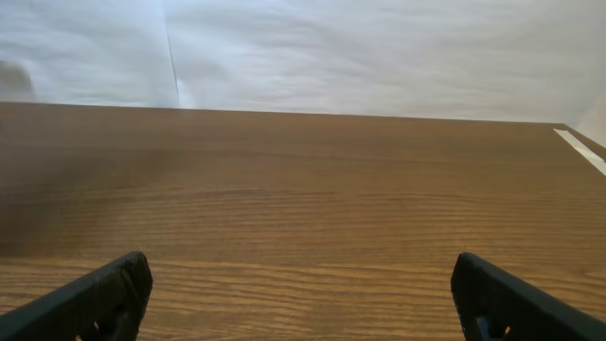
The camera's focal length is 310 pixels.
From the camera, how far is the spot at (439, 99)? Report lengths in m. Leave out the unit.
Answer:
0.604
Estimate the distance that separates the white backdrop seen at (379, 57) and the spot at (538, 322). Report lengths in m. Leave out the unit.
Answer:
0.559
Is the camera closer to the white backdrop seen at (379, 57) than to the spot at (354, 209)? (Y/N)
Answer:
N
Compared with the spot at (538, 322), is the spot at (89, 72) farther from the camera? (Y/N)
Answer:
Y
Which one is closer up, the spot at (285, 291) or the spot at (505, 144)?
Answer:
spot at (285, 291)
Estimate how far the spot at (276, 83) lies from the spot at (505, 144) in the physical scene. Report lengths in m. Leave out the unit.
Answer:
0.431
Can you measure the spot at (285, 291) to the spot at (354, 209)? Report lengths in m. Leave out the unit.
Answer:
0.143
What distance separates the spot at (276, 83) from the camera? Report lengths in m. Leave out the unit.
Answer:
0.588
